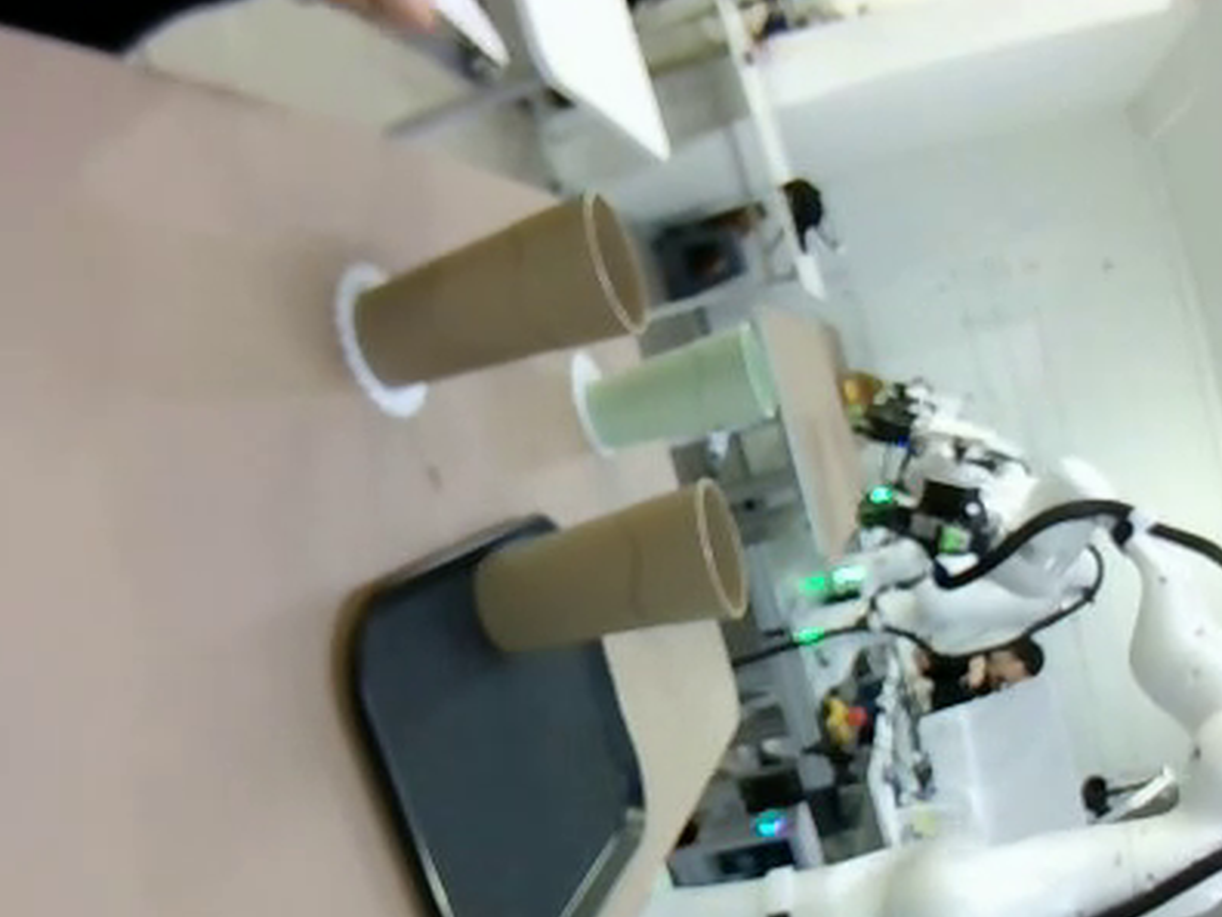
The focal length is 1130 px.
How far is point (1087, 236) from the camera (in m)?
4.970
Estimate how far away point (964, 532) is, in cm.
127.1
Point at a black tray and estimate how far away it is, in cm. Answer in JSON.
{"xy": [501, 754], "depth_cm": 68.9}
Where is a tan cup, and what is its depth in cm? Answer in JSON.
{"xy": [652, 563], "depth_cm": 66.4}
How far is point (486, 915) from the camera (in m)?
0.620
